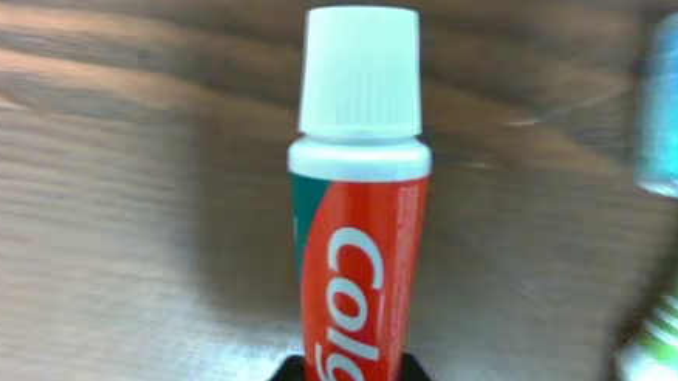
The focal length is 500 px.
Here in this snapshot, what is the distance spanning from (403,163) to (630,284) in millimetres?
82

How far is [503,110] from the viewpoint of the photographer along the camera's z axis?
4.39 inches

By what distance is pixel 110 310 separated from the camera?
12.3cm

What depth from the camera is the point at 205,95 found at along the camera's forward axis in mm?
113

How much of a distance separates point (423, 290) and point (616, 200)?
0.048 metres

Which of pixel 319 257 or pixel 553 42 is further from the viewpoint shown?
pixel 553 42

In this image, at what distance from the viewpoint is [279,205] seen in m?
0.117

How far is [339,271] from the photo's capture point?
0.069m

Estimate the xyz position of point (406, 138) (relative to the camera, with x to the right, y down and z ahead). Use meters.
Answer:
(0.009, -0.007, 0.070)

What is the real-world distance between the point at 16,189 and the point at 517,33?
0.396ft

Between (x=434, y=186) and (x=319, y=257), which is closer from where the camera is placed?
(x=319, y=257)

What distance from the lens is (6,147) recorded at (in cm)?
11.7

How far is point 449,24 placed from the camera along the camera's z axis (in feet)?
0.358

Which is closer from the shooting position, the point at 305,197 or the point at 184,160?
the point at 305,197

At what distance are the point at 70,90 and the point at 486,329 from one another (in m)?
0.112

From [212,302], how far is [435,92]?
0.072m

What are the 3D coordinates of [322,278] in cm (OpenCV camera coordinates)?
(-0.2, 1.2, 7.1)

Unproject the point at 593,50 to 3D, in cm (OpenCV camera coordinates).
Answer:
(5.5, -3.0, 10.9)

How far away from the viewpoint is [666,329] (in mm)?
116

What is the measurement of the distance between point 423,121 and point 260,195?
1.60 inches

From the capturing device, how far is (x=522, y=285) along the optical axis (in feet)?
0.385
